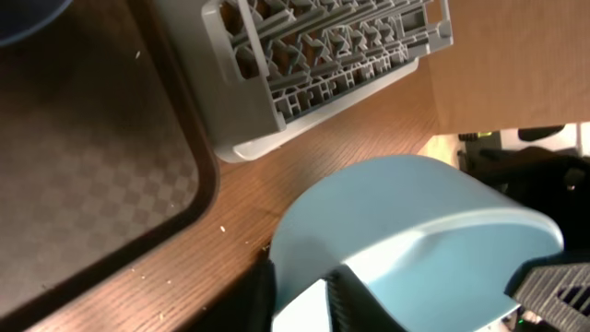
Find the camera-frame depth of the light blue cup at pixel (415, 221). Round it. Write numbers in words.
eight centimetres
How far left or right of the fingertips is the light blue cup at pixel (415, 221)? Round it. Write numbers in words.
right three centimetres
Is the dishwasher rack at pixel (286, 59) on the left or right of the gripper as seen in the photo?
left
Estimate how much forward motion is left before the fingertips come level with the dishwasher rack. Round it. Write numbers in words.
thirty-one centimetres
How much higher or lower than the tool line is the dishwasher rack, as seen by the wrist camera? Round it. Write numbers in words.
up three centimetres
